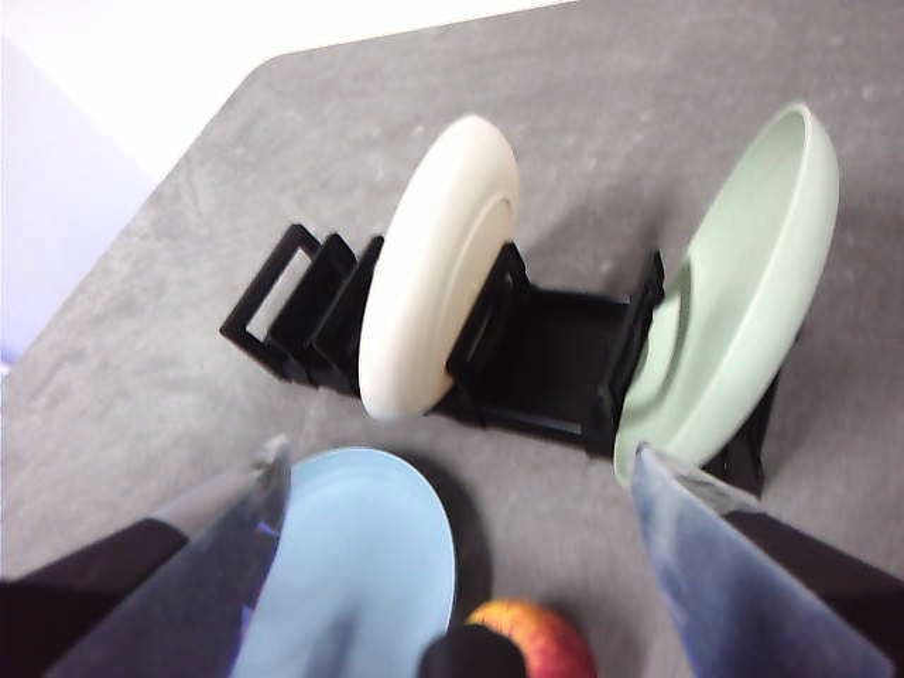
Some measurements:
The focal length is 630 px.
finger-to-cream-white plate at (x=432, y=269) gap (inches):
8
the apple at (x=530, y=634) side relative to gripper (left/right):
right
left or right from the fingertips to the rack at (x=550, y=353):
right
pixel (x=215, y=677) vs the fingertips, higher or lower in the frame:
lower
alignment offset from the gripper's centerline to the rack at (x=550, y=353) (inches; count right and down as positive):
(2, 4)
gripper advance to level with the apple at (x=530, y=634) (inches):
4
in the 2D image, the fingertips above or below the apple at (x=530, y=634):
above
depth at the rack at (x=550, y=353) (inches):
18
